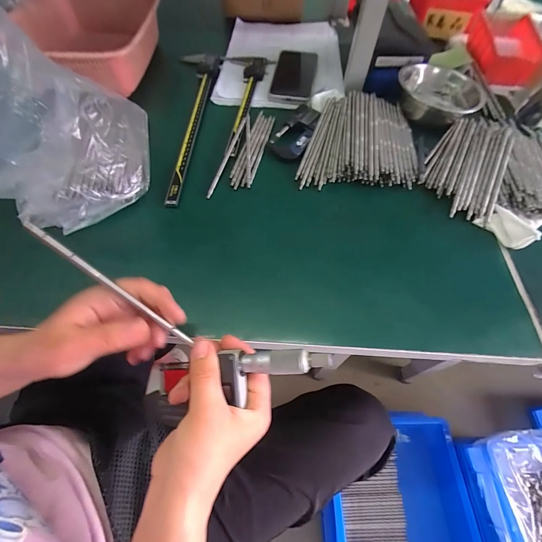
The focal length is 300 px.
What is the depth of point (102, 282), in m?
0.216
